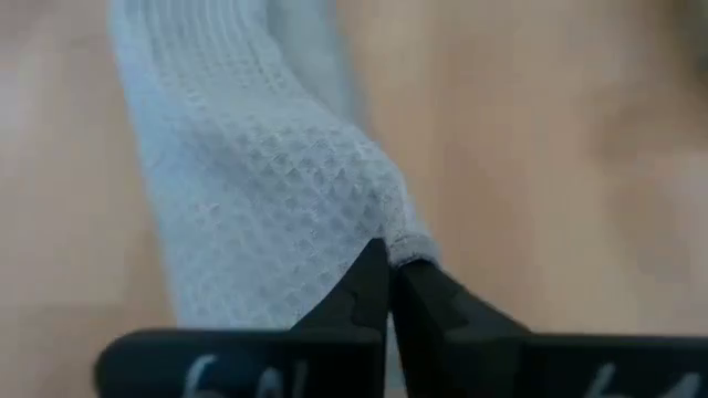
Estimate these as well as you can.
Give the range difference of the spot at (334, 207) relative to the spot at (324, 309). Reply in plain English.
Roughly 7.1 cm farther from the camera.
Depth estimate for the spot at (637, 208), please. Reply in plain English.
Close to 19.2 cm.
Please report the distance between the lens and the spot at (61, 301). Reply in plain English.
I'd say 14.9 cm.
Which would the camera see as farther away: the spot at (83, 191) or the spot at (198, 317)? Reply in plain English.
My answer is the spot at (83, 191).
